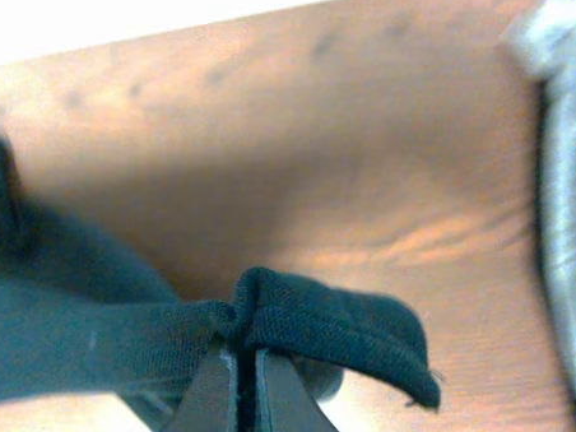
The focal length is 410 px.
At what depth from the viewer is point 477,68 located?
48.6 centimetres

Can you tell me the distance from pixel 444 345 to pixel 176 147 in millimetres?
364

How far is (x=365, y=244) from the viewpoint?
44.3 cm

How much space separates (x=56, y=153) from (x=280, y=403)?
55.6cm

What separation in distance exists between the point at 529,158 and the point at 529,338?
0.180 metres

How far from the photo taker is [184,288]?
448 millimetres

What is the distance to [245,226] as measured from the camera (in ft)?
1.513

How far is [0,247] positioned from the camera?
46.0cm

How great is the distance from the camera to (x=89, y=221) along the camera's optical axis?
48.1cm

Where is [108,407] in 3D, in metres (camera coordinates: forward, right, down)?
(0.417, -0.188, 0.201)

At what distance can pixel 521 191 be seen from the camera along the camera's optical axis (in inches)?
17.43

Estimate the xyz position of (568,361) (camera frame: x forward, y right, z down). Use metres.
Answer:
(0.381, 0.240, 0.125)

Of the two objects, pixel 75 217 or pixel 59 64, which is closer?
pixel 75 217

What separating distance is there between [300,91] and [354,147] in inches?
3.89

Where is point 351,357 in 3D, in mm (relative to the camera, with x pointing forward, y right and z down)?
(96, 14, 32)

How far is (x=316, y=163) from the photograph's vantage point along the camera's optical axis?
47.4cm

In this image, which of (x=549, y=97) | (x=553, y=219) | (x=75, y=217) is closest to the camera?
(x=553, y=219)

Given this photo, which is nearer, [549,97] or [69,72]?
[549,97]

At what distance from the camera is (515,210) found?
17.25 inches

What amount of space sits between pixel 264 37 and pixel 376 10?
0.467ft

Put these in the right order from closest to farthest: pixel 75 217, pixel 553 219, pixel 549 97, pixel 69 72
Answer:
1. pixel 553 219
2. pixel 549 97
3. pixel 75 217
4. pixel 69 72

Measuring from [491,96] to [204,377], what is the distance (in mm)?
496

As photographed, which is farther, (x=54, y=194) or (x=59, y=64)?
(x=59, y=64)
